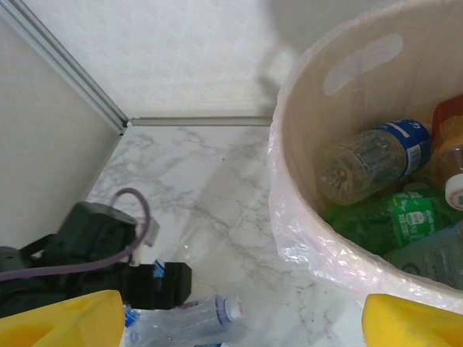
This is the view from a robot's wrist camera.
Question: Which vertical edge of the frame is not the closest one to the thin plastic bag located at 409,55, right or left?
Answer: Left.

Question: In a list sorted by decreasing x-coordinate, would an object exactly at the image centre come before or after the orange label located at 461,117?
Answer: After.

